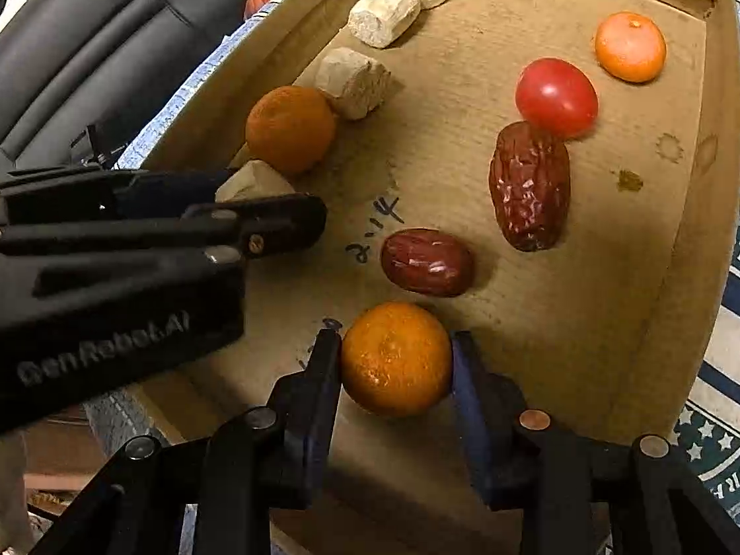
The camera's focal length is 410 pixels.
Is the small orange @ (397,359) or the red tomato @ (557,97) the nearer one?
The small orange.

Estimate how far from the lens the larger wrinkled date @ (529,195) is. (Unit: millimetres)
119 millimetres.

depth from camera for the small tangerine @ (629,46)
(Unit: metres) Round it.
0.13 metres.

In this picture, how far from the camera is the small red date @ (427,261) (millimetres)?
122 millimetres.

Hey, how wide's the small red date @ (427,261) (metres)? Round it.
0.02 metres.

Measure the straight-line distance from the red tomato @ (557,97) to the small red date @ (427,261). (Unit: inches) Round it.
3 inches.

